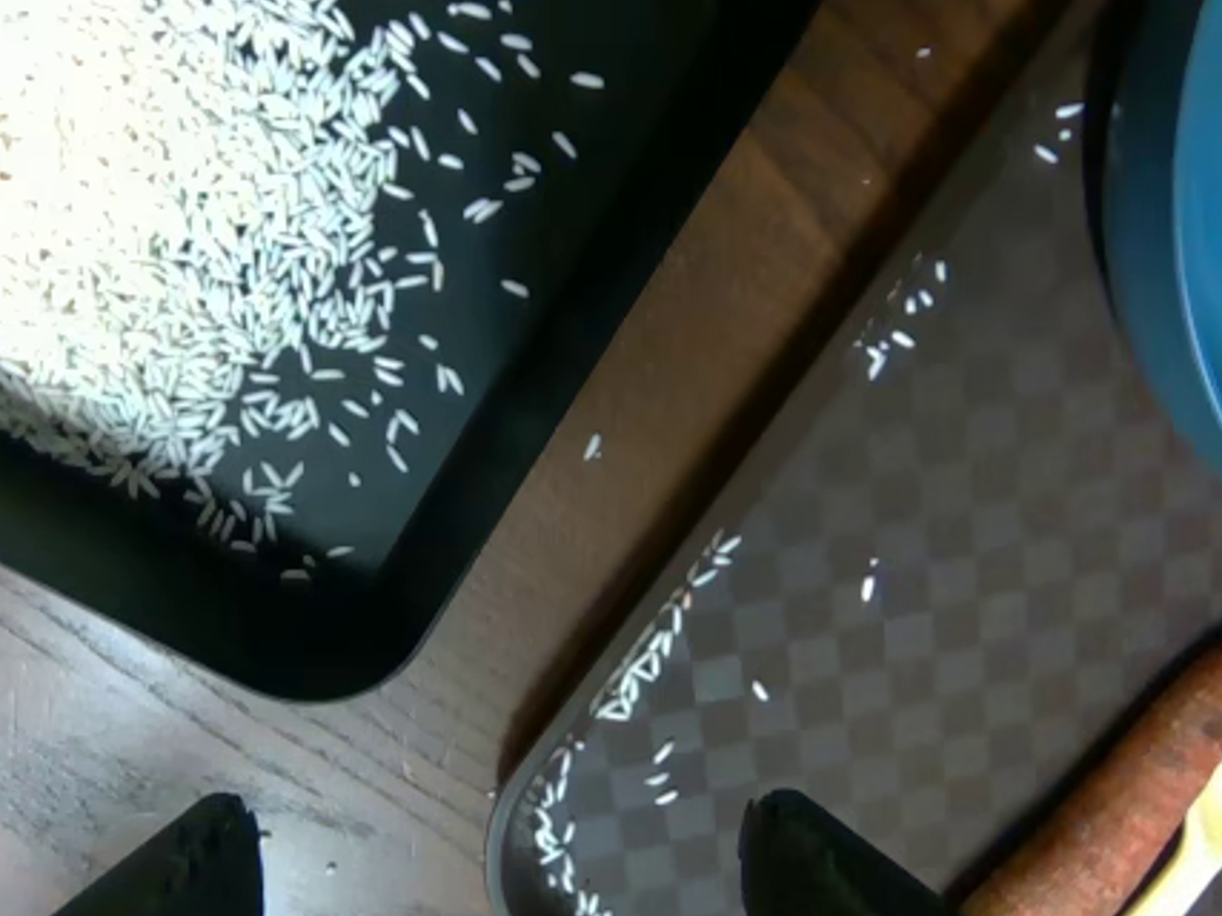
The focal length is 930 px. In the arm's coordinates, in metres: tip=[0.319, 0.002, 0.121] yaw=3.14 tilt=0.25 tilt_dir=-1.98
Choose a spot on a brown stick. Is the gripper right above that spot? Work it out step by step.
Brown stick: pixel (1048, 900)
Spot straight below the gripper: (441, 579)
Gap right in the picture ≈ 0.152 m
Gap up in the picture ≈ -0.090 m
Picture right, in the arm's axes = (cos(yaw), sin(yaw)) = (cos(3.14), sin(3.14)) = (-1.000, 0.002)
Picture up, in the arm's axes = (-sin(yaw), cos(yaw)) = (-0.002, -1.000)
Move = gap right * picture right + gap up * picture up = 0.152 * (-1.000, 0.002) + (-0.090) * (-0.002, -1.000) = (-0.152, 0.090) m
Goal = tip + move = (0.319, 0.002) + (-0.152, 0.090) = (0.167, 0.092) m
Length of the move = sqrt((-0.152)^2 + 0.090^2) = 0.177 m
Lined up (within 0.02 m)? 0.177 >= 0.02, so no
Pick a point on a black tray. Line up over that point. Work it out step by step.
Black tray: pixel (688, 52)
Spot straight below the gripper: (441, 579)
Gap right in the picture ≈ 0.055 m
Gap up in the picture ≈ 0.107 m
Picture right, in the arm's axes = (cos(yaw), sin(yaw)) = (cos(3.14), sin(3.14)) = (-1.000, 0.002)
Picture up, in the arm's axes = (-sin(yaw), cos(yaw)) = (-0.002, -1.000)
Move = gap right * picture right + gap up * picture up = 0.055 * (-1.000, 0.002) + 0.107 * (-0.002, -1.000) = (-0.055, -0.107) m
Goal = tip + move = (0.319, 0.002) + (-0.055, -0.107) = (0.264, -0.105) m
Length of the move = sqrt((-0.055)^2 + (-0.107)^2) = 0.120 m
Lined up to begin with (within 0.02 m)? 0.120 >= 0.02, so no
